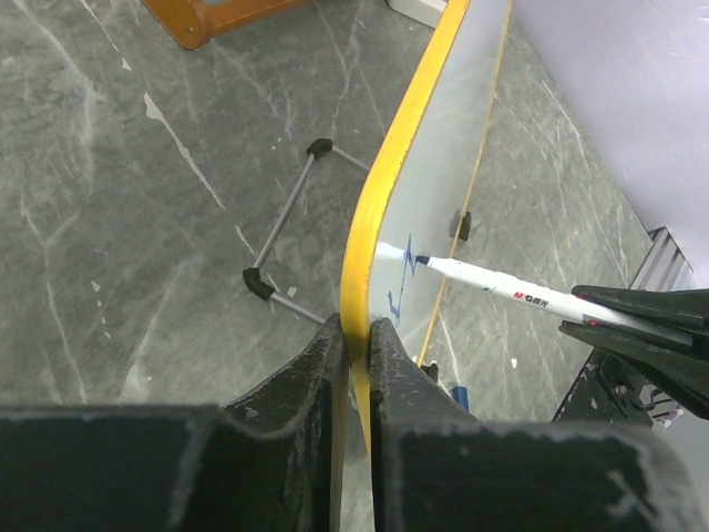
Q: From the camera, how far is the spot at x=655, y=329 (m)? Roughly is fine. Number only.
A: 0.19
Q: Estimate the camera's range to the spot at x=624, y=235. Use m. Roughly is fine. Number only.
A: 0.68
Q: How far away from the viewer does the spot at x=218, y=364 sit (m)? Roughly is fine. Number only.
A: 0.32
Q: Identify the one closer to the camera: the spot at x=249, y=134 or the spot at x=39, y=236.
A: spot at x=39, y=236
Q: What depth would a depth sensor at the camera report for the spot at x=553, y=36 (m)? Roughly is fine. Number only.
A: 0.75
Q: How far is it from the spot at x=421, y=29 over to the spot at x=218, y=364 (m)? Roughly is fine. Number only.
A: 0.45
